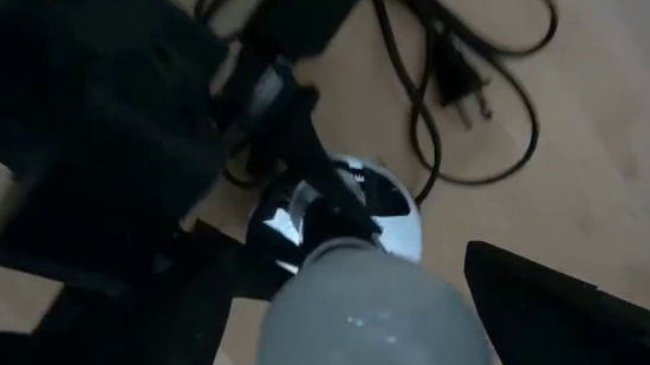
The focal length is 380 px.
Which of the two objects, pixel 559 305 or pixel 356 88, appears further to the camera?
pixel 356 88

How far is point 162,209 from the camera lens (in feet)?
0.30

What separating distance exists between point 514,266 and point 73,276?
0.338 feet

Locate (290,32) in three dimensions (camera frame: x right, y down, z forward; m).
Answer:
(-0.012, -0.051, 0.131)

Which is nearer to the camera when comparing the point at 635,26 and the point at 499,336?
the point at 499,336

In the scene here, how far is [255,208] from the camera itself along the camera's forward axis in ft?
0.70

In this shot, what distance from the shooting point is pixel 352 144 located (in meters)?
0.23

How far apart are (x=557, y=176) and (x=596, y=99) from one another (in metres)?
0.05

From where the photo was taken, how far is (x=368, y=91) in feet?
0.73

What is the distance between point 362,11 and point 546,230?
0.17m

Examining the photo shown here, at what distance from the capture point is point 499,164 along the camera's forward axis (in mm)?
231

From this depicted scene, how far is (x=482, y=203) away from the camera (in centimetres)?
23.3

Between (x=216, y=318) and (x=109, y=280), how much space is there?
0.03 meters

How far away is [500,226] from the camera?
235 millimetres

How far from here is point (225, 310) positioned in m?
0.09

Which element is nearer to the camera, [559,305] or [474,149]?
[559,305]

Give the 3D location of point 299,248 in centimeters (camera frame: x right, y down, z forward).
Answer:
(-1.4, 3.5, 20.4)
